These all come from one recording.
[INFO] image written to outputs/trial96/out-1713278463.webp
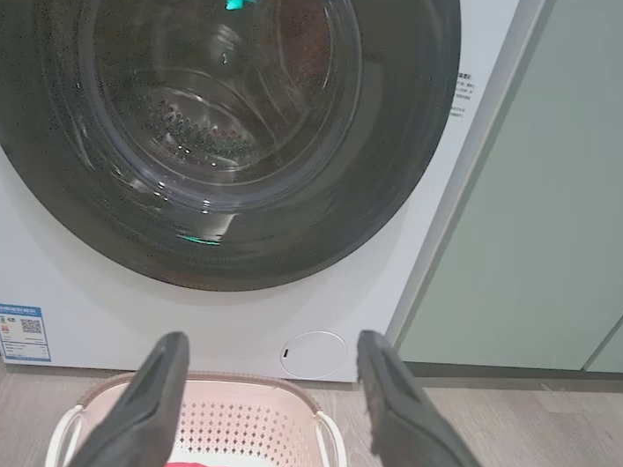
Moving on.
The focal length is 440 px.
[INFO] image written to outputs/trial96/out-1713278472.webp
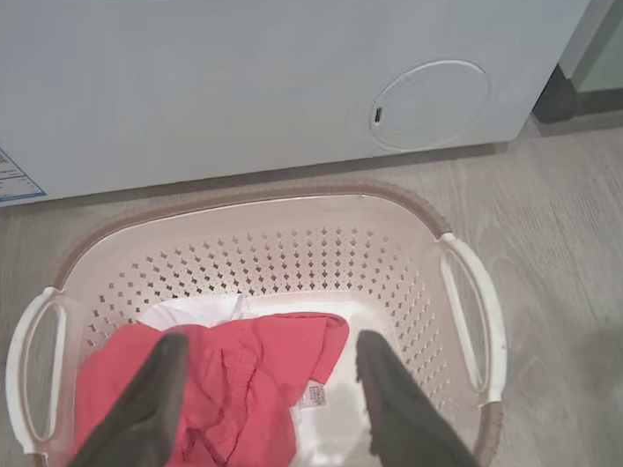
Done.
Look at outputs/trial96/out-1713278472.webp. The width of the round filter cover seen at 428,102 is 11.2 cm.
